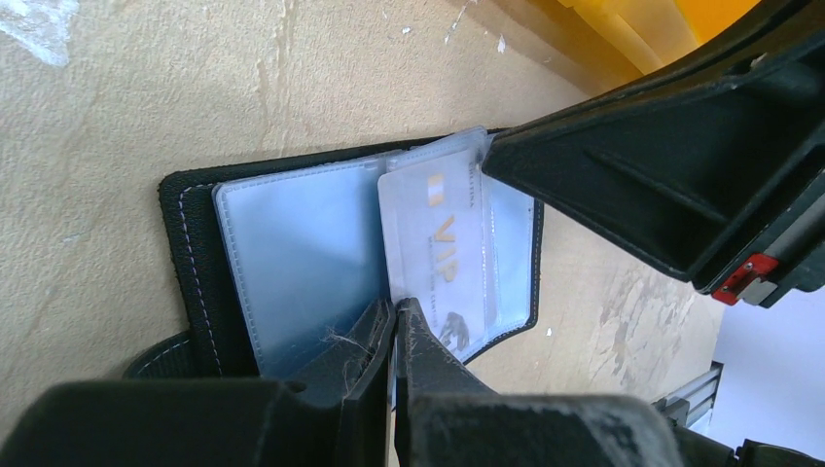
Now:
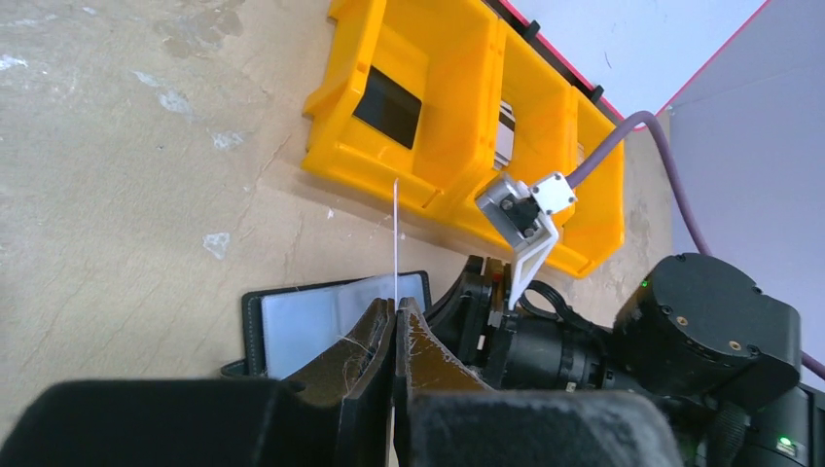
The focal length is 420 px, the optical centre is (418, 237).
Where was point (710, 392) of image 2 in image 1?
moved
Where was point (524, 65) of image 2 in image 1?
out of view
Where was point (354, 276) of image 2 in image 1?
[417, 132]
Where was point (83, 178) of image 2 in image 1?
out of view
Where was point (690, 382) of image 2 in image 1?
moved
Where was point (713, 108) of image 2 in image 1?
out of view
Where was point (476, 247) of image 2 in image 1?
[599, 80]
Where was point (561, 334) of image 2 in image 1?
moved
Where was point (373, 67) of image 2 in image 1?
out of view
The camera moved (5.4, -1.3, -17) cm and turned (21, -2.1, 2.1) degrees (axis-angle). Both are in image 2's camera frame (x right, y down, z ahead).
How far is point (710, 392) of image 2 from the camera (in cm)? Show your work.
Same point in image 1: it moved, so can't triangulate
Depth ≈ 20.6 cm
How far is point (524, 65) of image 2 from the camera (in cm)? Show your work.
Same point in image 1: out of view, so can't triangulate
Depth ≈ 39.7 cm
